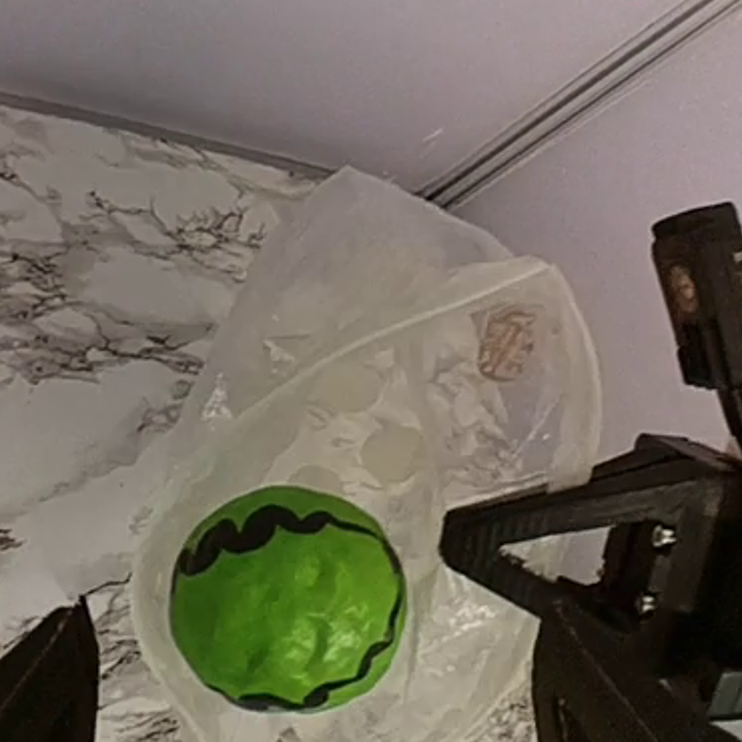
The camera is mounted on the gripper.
### The green ball at pixel x=287, y=590 — how far ahead of the fingertips along the approach axis in millimetres? Just the number.
64

### Is the gripper's aim off the green ball at pixel x=287, y=590 by no more than 25 mm? Yes or no?
No

